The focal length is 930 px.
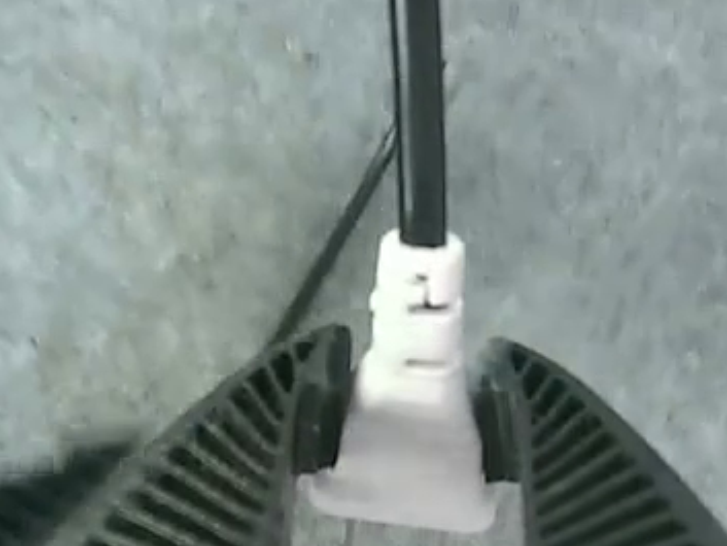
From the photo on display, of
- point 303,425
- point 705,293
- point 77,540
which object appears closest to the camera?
point 77,540

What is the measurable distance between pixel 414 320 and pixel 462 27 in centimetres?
20.8

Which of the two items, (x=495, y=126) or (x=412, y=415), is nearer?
(x=412, y=415)

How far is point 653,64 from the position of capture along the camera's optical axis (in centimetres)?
30.1

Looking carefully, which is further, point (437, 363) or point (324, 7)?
point (324, 7)

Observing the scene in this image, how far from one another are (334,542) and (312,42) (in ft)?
0.528

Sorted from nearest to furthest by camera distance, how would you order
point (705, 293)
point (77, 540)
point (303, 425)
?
1. point (77, 540)
2. point (303, 425)
3. point (705, 293)

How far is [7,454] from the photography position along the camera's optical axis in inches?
12.09

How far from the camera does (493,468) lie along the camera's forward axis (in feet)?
0.409

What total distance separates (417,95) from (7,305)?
0.752 ft

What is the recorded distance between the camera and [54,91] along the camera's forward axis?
315mm

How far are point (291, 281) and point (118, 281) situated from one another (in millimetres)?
55

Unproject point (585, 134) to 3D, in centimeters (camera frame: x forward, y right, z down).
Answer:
(30.1, 7.4, -4.6)

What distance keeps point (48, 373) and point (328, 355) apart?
204mm

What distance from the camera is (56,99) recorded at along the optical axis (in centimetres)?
31.4

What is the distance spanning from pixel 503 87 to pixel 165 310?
131 mm

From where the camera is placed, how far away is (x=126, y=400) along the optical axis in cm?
30.6

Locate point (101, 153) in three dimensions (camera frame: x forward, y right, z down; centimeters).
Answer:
(31.2, -8.4, -3.9)

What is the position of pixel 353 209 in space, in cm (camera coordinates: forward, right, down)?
(30.4, -0.3, -2.1)

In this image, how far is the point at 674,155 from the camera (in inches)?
11.74

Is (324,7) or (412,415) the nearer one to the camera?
(412,415)

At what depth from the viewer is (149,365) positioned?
30.6 cm

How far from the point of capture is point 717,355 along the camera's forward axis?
0.957ft
